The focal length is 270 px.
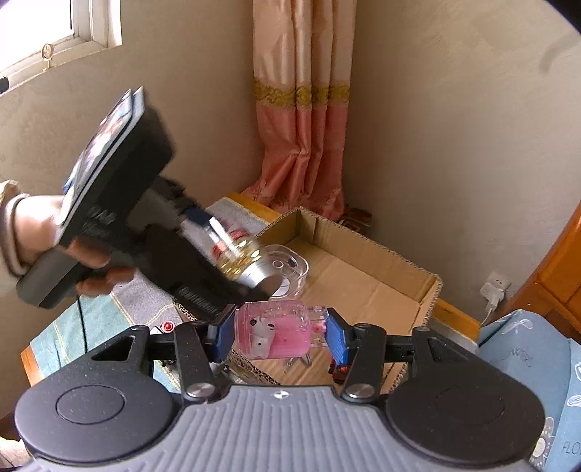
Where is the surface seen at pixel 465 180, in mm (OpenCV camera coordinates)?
(561, -208, 663)

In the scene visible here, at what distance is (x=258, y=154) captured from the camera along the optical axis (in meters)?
0.824

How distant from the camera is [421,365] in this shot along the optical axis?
0.066 m

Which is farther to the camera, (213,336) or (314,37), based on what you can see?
(314,37)

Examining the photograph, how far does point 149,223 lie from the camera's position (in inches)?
6.16

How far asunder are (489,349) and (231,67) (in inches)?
40.04

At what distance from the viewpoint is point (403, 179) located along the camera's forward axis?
0.827 meters

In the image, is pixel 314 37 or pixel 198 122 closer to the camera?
pixel 314 37

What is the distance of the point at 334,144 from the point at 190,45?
475 millimetres

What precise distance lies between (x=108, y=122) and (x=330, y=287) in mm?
351

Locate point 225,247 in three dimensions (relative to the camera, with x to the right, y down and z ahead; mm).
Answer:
(-52, -1, 253)

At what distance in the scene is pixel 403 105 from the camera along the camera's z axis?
687 millimetres

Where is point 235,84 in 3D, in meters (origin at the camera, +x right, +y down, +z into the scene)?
(-0.121, -0.436, 0.619)

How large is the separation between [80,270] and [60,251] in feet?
0.075

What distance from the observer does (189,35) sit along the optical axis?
17.73 inches

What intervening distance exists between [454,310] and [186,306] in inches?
16.56

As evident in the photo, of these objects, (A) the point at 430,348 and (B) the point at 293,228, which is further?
(B) the point at 293,228

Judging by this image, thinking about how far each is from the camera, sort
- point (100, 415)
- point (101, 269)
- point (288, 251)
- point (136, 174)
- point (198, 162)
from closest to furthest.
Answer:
point (100, 415), point (136, 174), point (101, 269), point (288, 251), point (198, 162)

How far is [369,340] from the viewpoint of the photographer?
0.083 meters

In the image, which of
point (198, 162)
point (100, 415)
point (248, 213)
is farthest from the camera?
point (198, 162)

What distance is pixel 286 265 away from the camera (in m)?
0.368

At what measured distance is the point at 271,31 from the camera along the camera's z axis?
1.535 ft

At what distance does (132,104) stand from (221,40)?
1.944 feet
